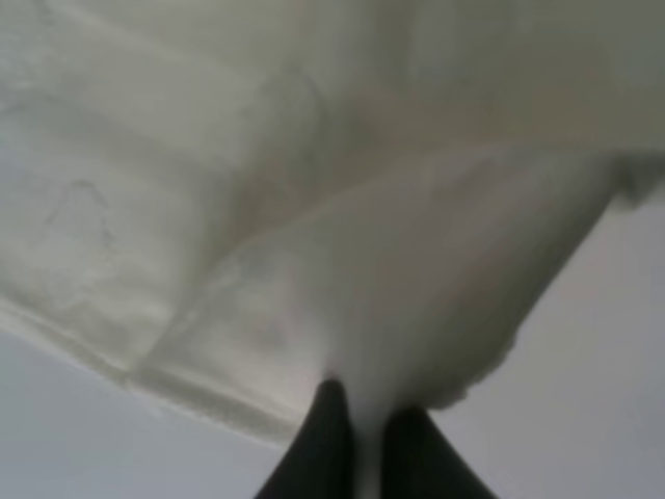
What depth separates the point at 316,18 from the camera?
0.575 ft

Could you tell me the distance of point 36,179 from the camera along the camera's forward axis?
0.197 meters

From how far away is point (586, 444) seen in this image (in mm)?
174

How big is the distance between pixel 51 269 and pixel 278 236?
0.074 meters

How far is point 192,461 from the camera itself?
0.195 m

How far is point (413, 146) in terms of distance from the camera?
18.0cm

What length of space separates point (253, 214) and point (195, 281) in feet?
0.090

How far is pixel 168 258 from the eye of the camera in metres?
0.193

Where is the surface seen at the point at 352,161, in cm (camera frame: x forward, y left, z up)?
(18.3, -0.6, 2.5)

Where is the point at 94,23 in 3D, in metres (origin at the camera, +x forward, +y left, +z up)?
(0.187, 0.070, 0.065)

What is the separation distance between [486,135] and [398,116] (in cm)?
2.5

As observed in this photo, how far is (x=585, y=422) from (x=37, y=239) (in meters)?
0.171

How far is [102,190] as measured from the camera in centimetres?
19.3

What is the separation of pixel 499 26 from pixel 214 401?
0.439ft

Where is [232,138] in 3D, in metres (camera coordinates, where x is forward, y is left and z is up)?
(0.184, 0.029, 0.031)

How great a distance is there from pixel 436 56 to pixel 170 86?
7.6 centimetres

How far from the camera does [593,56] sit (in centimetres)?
16.2

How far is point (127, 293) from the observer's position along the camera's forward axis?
0.197 meters
